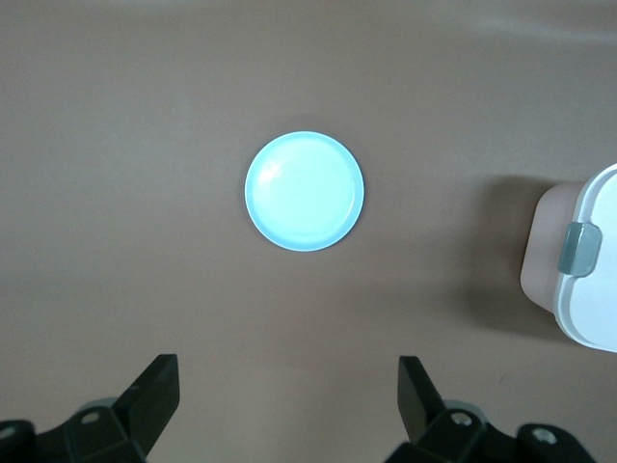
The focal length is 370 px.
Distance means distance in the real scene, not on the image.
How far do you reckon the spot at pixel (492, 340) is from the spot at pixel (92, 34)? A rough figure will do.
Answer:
Close to 81cm.
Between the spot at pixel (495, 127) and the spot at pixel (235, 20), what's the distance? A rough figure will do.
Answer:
Around 44cm.
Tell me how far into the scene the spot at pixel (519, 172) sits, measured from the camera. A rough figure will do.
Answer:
Its depth is about 60cm.
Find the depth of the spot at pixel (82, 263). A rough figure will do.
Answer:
I'd say 62cm.
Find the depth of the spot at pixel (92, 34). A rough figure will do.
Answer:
58cm, roughly.
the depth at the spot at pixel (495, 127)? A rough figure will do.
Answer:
It's 59cm away.
